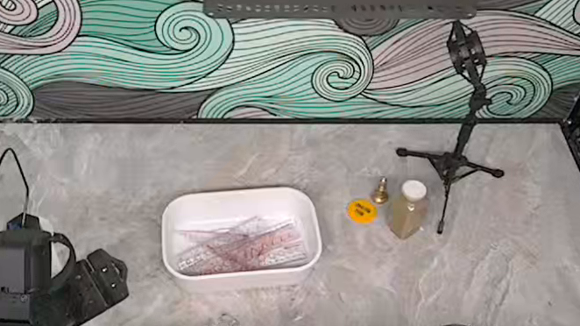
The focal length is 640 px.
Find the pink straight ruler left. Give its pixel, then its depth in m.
(282, 246), 1.044 m
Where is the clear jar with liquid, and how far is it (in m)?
(409, 208), 1.005 m
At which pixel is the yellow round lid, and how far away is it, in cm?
(359, 210), 110.0 cm
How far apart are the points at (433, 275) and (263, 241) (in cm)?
27.8
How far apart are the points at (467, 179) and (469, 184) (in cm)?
1.4
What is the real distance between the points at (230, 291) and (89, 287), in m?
0.317
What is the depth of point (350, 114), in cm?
124.7
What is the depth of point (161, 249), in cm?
97.6
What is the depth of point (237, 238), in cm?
104.2
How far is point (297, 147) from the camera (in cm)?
120.5
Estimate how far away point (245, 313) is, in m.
0.983
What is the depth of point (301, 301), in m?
0.993
